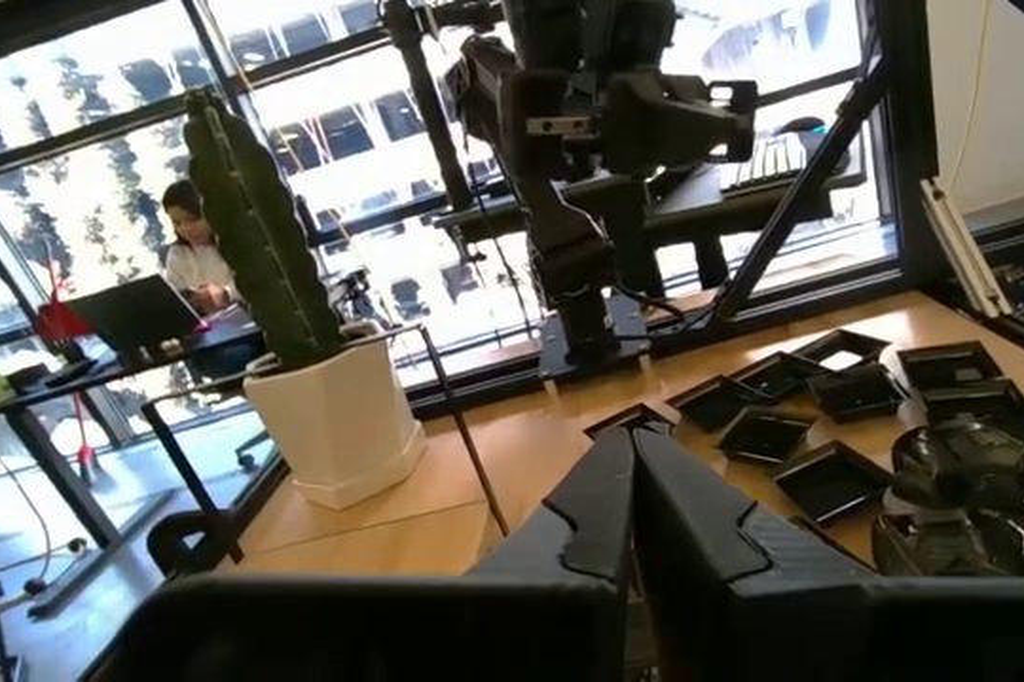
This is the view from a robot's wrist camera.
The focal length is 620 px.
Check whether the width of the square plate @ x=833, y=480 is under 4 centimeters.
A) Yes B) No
B)
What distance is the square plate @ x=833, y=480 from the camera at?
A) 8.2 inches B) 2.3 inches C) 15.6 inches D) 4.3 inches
C)
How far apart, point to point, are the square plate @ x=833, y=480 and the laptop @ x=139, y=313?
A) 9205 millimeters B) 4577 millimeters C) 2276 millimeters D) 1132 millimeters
C)
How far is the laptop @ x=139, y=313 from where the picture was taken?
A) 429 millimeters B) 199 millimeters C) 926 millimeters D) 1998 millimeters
D)
